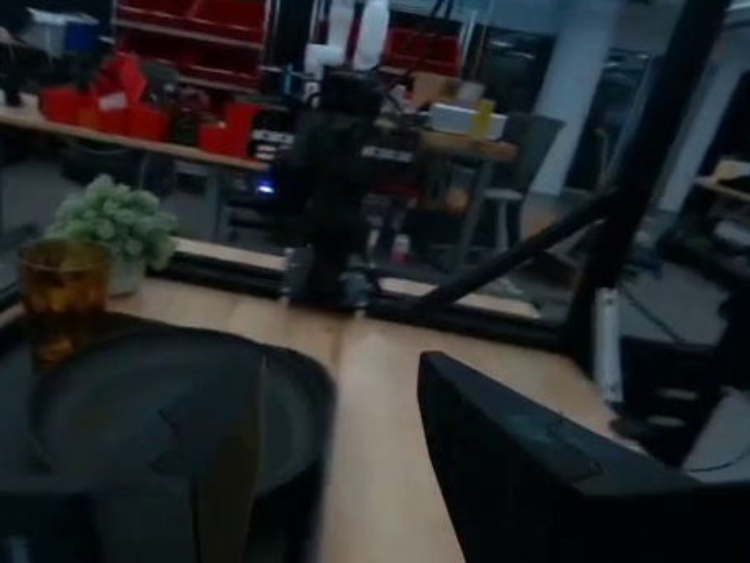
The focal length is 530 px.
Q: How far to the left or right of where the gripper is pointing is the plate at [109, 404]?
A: left by 0.184 m
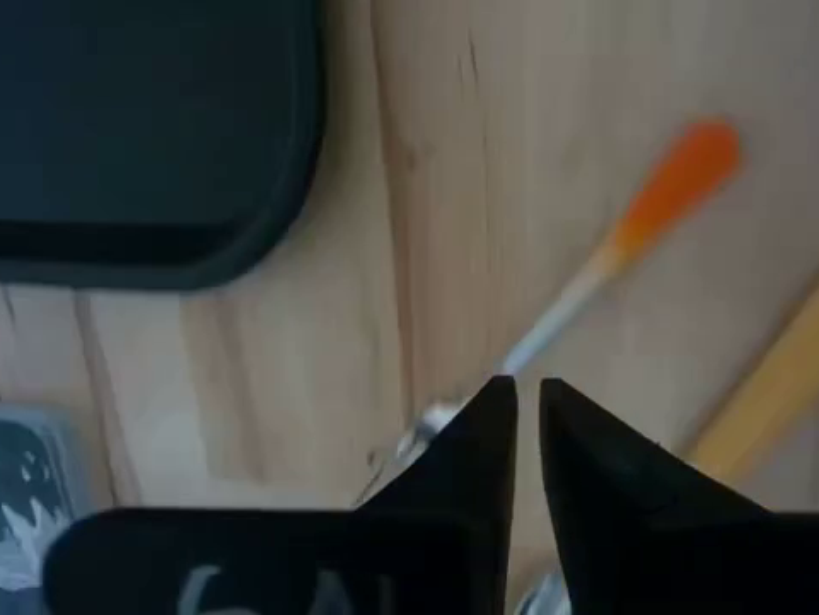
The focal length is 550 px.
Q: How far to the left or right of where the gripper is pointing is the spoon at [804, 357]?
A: right by 0.080 m
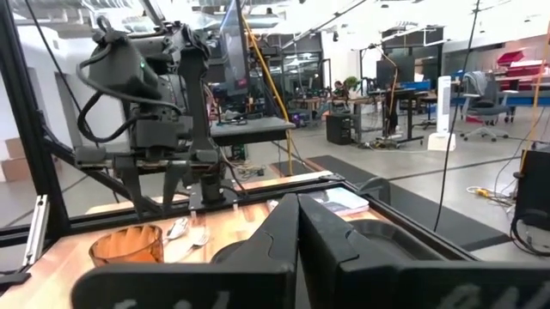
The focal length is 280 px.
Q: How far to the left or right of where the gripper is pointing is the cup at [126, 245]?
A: left by 0.230 m
